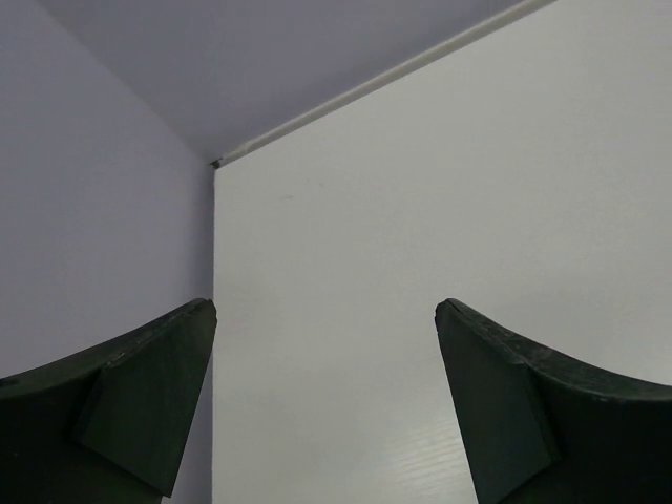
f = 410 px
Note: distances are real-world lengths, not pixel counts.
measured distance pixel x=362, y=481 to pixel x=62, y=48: 59.8 cm
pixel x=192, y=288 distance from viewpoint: 56.4 cm
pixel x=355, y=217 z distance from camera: 49.8 cm
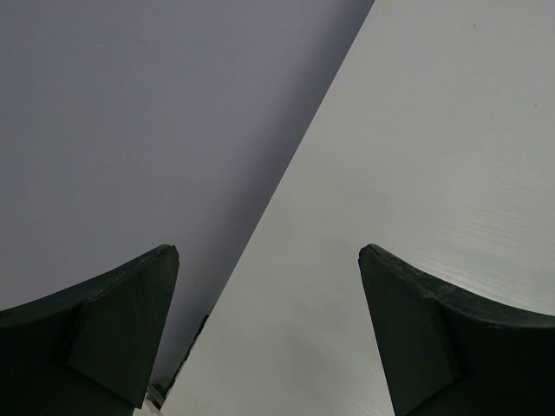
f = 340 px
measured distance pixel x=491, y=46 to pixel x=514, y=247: 17.4 cm
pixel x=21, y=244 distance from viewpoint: 22.6 cm
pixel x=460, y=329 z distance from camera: 7.1 cm
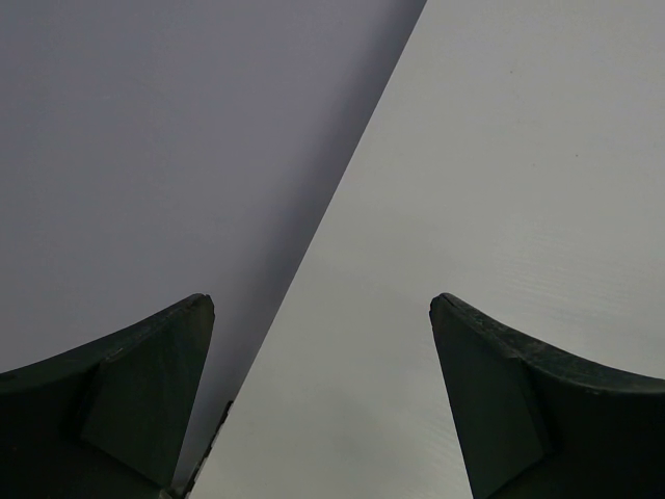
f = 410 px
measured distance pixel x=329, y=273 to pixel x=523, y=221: 15.0 cm
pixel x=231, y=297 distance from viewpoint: 36.4 cm
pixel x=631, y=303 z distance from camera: 23.5 cm
